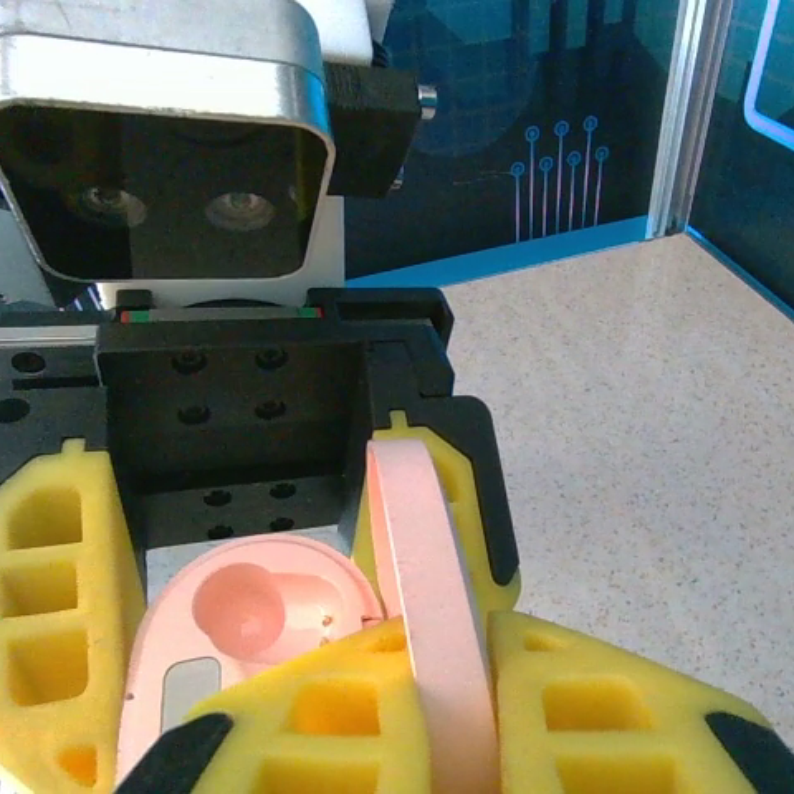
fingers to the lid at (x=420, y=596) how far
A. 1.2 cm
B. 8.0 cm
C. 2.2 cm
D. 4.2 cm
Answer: C
